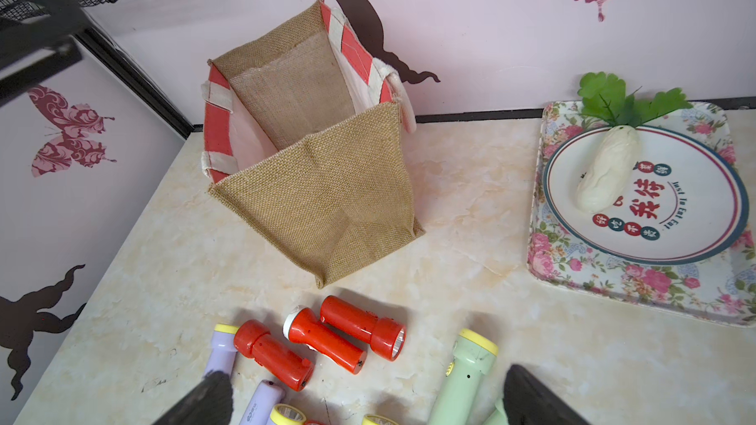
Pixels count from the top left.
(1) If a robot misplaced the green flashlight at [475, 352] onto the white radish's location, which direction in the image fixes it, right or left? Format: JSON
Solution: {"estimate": "left"}
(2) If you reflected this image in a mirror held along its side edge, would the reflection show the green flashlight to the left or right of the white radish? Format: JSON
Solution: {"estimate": "right"}
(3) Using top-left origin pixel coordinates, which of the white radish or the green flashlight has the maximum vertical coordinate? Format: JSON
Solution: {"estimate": "the green flashlight"}
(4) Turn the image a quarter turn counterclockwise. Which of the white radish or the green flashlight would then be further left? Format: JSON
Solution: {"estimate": "the white radish"}
